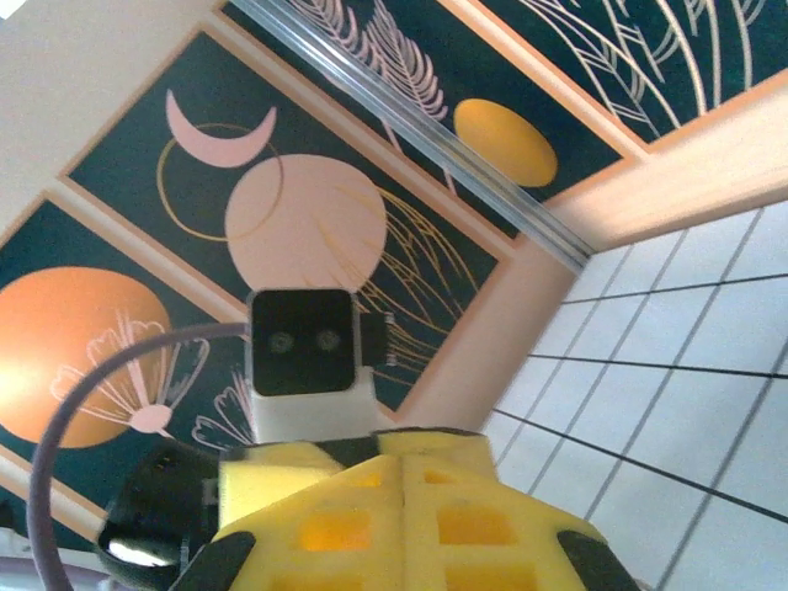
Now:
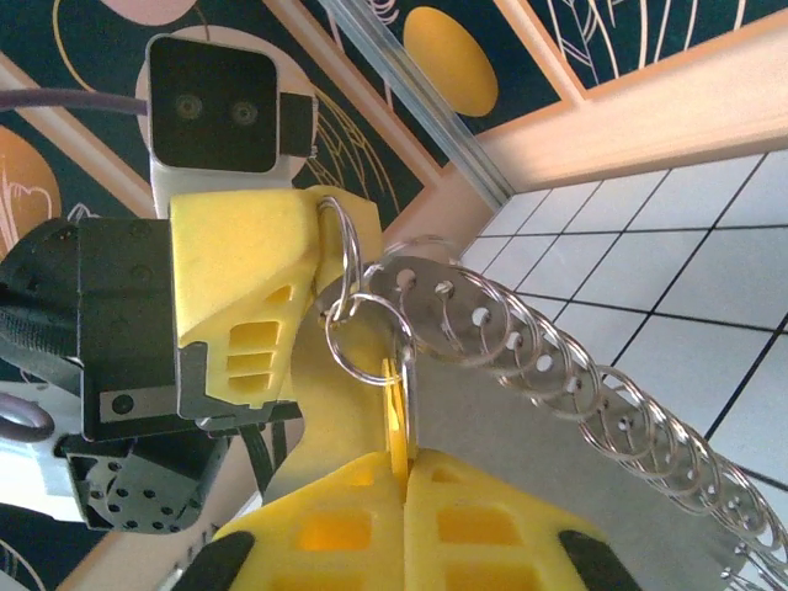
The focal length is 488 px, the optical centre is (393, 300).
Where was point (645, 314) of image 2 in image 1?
[765, 378]
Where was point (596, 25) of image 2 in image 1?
[644, 84]
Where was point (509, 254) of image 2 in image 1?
[598, 318]
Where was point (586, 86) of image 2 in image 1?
[647, 141]
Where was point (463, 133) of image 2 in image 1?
[529, 204]
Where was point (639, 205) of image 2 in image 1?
[733, 250]
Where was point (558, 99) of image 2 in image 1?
[620, 157]
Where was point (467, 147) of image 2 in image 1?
[536, 215]
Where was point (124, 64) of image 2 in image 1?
[215, 203]
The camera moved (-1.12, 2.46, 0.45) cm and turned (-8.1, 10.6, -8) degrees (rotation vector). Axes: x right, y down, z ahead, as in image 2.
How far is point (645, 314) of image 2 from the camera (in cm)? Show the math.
In image 1: (765, 378)
Lens distortion: small
Corrected for the turn = (765, 378) rotated by (8.1, -10.6, 8) degrees = (626, 343)
Parallax in y = 343 − 314 = 29 px
Pixels from centre = 343 − 300 = 43 px
Depth = (focal length × move down − pixels from centre × move ahead) / parallax = (488 × 2.46 − 43 × 0.45) / 29 = (1200.48 − 19.35) / 29 = 1181.13 / 29 = 40.7 cm
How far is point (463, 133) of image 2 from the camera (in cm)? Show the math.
In image 1: (529, 204)
Lens distortion: small
Corrected for the turn = (529, 204) rotated by (8.1, -10.6, 8) degrees = (455, 149)
Parallax in y = 149 − 133 = 16 px
Pixels from centre = 149 − 300 = -151 px
Depth = (focal length × move down − pixels from centre × move ahead) / parallax = (488 × 2.46 − (-151) × 0.45) / 16 = (1200.48 − (-67.95)) / 16 = 1268.43 / 16 = 79.3 cm
